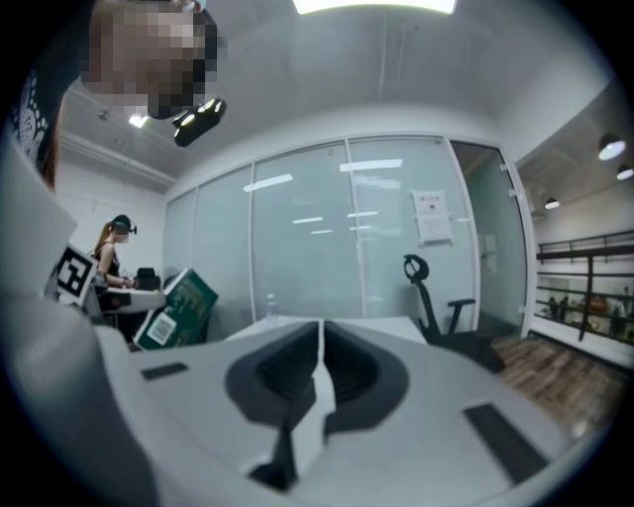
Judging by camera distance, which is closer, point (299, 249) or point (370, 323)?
point (370, 323)

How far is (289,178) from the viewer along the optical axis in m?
1.438

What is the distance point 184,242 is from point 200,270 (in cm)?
62.9

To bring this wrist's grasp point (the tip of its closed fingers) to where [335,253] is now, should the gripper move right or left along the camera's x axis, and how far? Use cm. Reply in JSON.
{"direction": "right", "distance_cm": 13.5}

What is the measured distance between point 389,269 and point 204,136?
3.700m

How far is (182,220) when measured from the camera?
186.3cm

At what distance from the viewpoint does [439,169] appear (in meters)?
1.101

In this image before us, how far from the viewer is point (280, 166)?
1.477 meters

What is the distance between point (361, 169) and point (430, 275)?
1.136m

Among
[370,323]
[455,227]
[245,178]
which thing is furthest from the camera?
[245,178]

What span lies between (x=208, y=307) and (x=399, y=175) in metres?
1.775

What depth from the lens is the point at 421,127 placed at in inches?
45.21

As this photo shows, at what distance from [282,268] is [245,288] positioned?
20.29 inches

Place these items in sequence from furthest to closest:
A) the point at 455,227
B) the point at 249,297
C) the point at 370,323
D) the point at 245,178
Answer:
the point at 245,178 > the point at 249,297 > the point at 455,227 > the point at 370,323

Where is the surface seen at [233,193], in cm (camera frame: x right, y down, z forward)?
(-107.3, -71.0, 161.0)

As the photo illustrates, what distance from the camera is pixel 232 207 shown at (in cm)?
159.5

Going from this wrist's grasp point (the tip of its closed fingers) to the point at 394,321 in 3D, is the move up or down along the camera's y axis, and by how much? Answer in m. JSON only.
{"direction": "down", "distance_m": 0.378}

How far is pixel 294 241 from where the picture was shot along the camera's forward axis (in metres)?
1.374

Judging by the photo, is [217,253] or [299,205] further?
[217,253]

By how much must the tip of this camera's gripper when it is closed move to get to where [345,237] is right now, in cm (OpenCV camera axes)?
(22.0, -17.5, 116.2)

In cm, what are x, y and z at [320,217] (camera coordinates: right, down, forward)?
(-0.1, -30.9, 133.2)

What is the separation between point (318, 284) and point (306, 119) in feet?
6.317

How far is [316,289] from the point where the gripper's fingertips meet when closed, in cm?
122.4

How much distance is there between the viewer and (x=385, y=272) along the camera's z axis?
117.5 centimetres

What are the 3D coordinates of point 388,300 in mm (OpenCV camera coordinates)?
(573, 414, 1152)

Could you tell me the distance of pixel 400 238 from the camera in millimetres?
1164

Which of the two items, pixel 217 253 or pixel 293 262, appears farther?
pixel 217 253
